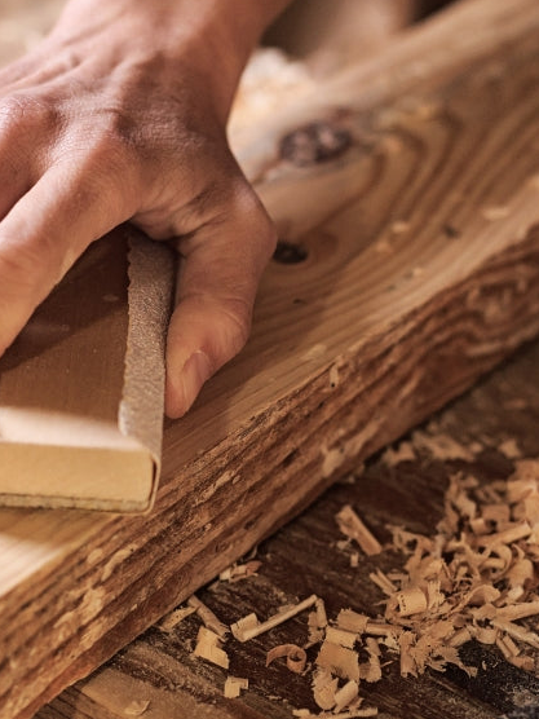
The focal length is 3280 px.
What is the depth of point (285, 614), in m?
0.90
